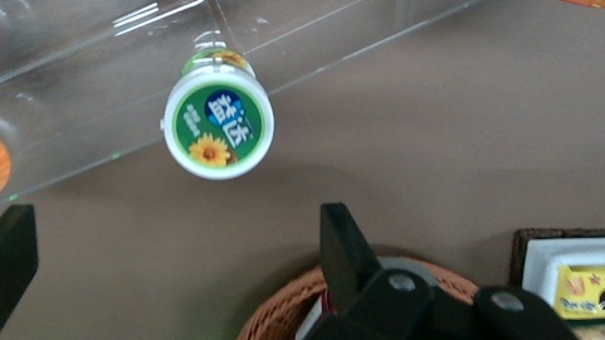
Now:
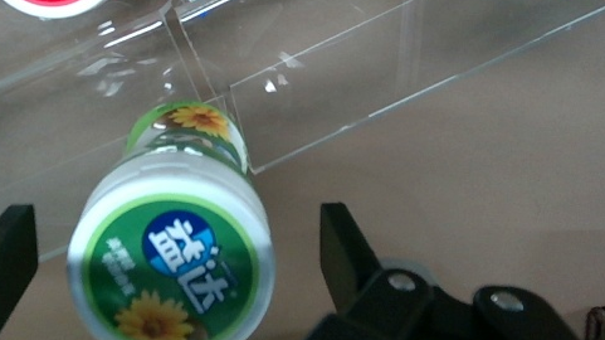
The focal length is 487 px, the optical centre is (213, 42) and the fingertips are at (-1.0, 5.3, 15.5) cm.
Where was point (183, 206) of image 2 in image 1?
[226, 87]
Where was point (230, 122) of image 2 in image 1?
[246, 62]
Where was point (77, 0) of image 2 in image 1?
out of view
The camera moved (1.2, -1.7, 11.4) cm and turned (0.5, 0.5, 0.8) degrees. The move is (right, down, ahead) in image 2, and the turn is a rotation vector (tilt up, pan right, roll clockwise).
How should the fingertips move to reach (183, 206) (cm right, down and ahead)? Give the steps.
Match in image 1: (226, 87)
Lens distortion: small
Without the rotation = (226, 87) rotated by (-0.5, -0.5, -0.8) degrees = (222, 91)
Shift in y = 91 − 206 = -115 px
Pixels from centre = 91 − 42 = 49 px
Depth = (focal length × move down − pixels from centre × move ahead) ÷ shift = (487 × (-1.7) − 49 × 11.4) ÷ (-115) = (-827.9 − 558.6) ÷ (-115) = -1386.5 ÷ (-115) = 12.1 cm
Right of the camera = (x − centre x) × depth ÷ focal length = (183 − 213) × 12.1 ÷ 487 = -0.7 cm
Down from the camera = (y − centre y) × depth ÷ focal length = (206 − 42) × 12.1 ÷ 487 = 4.1 cm
From the fingertips = (right, down, depth) − fingertips = (-0.7, 4.1, 12.1) − (-1.0, 5.3, 15.5) = (0.3, -1.2, -3.4) cm
Between the fingers? maybe
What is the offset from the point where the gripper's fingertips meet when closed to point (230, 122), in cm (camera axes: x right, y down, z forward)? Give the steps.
Match in image 1: (246, 62)
Lens distortion: small
Without the rotation = (246, 62) rotated by (-0.5, -0.5, -0.8) degrees = (242, 66)
Shift in y = 66 − 122 = -56 px
Pixels from centre = 66 − 42 = 24 px
Depth = (focal length × move down − pixels from centre × move ahead) ÷ shift = (487 × (-1.7) − 24 × 11.4) ÷ (-56) = (-827.9 − 273.6) ÷ (-56) = -1101.5 ÷ (-56) = 19.7 cm
Right of the camera = (x − centre x) × depth ÷ focal length = (230 − 213) × 19.7 ÷ 487 = 0.7 cm
Down from the camera = (y − centre y) × depth ÷ focal length = (122 − 42) × 19.7 ÷ 487 = 3.2 cm
From the fingertips = (right, down, depth) − fingertips = (0.7, 3.2, 19.7) − (-1.0, 5.3, 15.5) = (1.7, -2.1, 4.2) cm
Between the fingers? no
